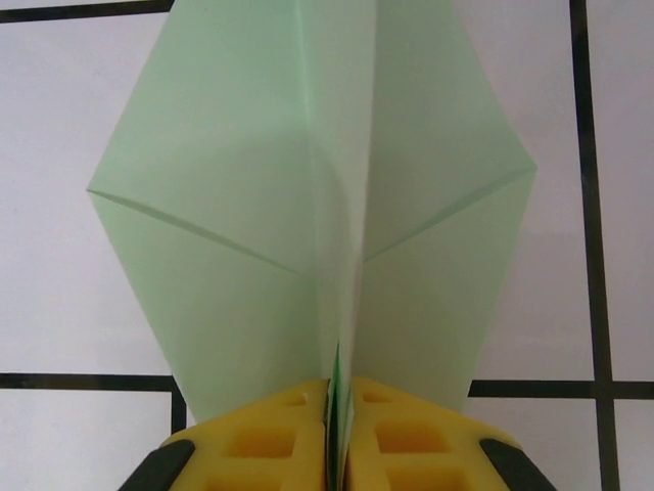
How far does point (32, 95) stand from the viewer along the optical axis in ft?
0.364

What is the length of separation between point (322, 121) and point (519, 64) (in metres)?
0.051

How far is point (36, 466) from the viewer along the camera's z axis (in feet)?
0.333

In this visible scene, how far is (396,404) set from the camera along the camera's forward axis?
0.075 metres

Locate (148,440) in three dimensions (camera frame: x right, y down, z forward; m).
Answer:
(-0.044, 0.047, 0.099)

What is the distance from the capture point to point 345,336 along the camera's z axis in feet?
0.313

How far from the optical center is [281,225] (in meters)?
0.099

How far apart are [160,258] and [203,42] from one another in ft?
0.186

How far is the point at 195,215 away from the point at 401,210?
50 millimetres

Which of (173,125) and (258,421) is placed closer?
(258,421)

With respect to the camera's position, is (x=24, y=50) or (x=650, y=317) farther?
(x=24, y=50)

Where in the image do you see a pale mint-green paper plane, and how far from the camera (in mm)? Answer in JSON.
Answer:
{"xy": [308, 205], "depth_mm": 100}

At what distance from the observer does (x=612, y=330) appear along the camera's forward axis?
0.092 m

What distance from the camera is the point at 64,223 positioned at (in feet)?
0.350

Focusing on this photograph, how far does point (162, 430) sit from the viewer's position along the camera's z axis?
9.9 cm

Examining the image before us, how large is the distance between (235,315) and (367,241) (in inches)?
1.44

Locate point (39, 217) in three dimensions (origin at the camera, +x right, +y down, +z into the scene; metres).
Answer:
(-0.077, -0.009, 0.107)
